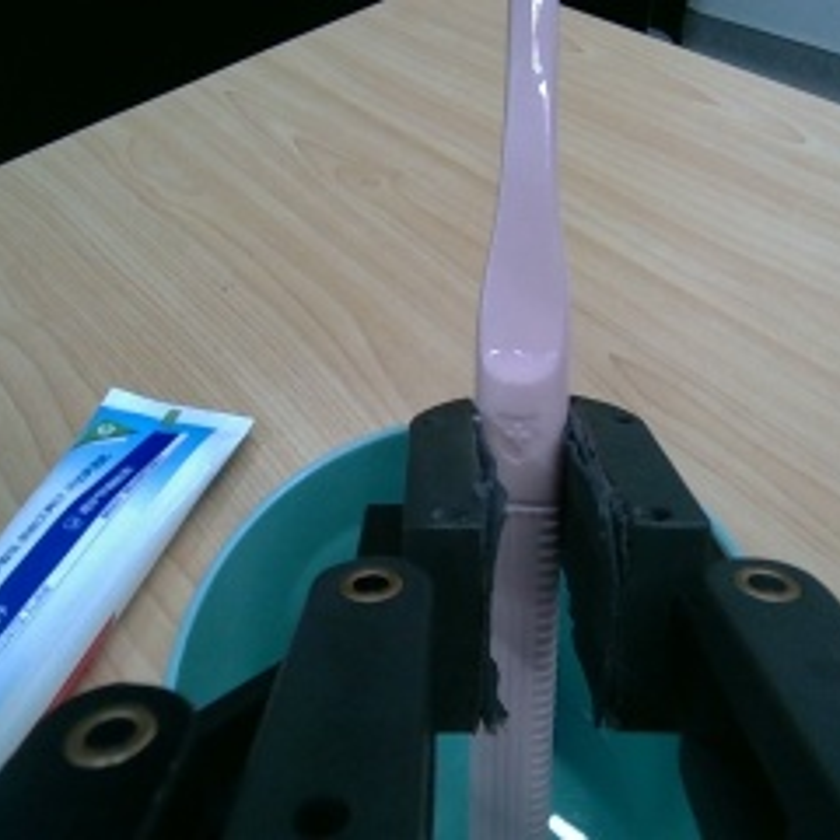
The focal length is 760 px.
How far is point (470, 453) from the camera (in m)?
0.088
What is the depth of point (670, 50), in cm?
42.0
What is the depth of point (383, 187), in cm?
35.8
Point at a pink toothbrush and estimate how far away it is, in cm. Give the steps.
Location: (523, 292)
Endpoints: (480, 419), (564, 420)
Span in pixels = sqrt((564 - 480)^2 + (420 - 419)^2) = 84 px
Physical span: about 1.0 cm
Depth = focal length * physical span / span in pixels = 760 * 1.0 / 84 = 9.0 cm
